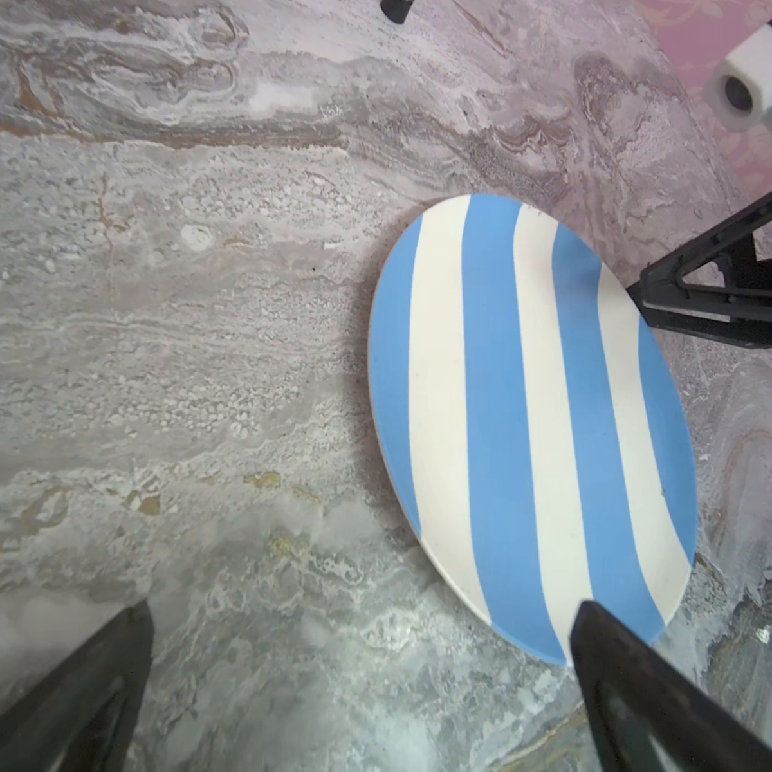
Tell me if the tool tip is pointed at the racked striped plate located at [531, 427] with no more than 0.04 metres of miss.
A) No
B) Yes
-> A
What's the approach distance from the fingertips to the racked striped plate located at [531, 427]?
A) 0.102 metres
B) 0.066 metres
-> A
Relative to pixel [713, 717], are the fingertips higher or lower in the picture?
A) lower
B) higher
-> B
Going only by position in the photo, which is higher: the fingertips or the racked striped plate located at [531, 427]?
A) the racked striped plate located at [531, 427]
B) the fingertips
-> A
